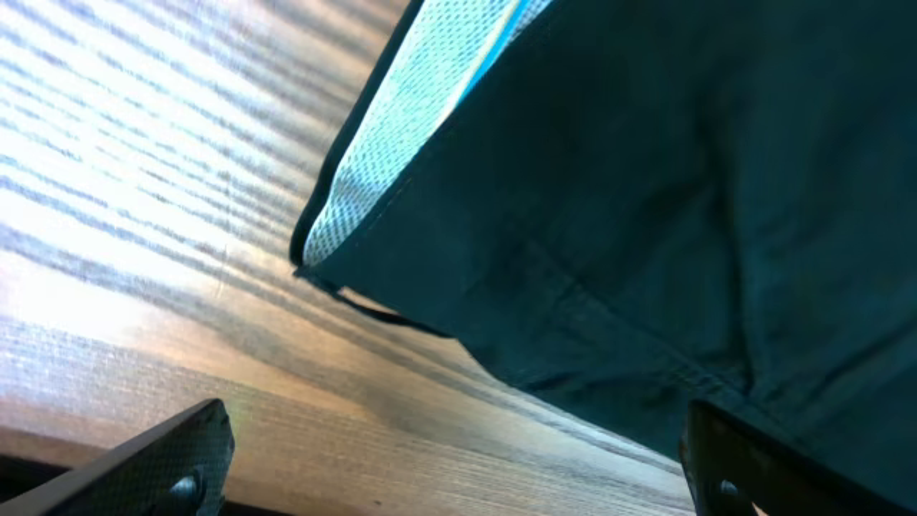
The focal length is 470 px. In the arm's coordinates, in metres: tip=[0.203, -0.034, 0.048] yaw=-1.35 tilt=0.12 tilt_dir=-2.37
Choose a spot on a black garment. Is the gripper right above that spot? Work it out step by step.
Black garment: at (641, 222)
Going straight down, the gripper lands at: (445, 256)
Offset right in the picture ~ 0.065 m
Offset up in the picture ~ 0.009 m
Picture right, in the arm's axes = (cos(yaw), sin(yaw)) = (cos(-1.35), sin(-1.35)) = (0.219, -0.976)
Picture up, in the arm's axes = (-sin(yaw), cos(yaw)) = (0.976, 0.219)
Move = offset right * picture right + offset up * picture up = 0.065 * (0.219, -0.976) + 0.009 * (0.976, 0.219) = (0.023, -0.061) m
Target = tip + move = (0.203, -0.034) + (0.023, -0.061) = (0.226, -0.095) m
Distance to move = sqrt(0.023**2 + (-0.061)**2) = 0.065 m
Lined up (within 0.02 m)? 0.065 >= 0.02, so no
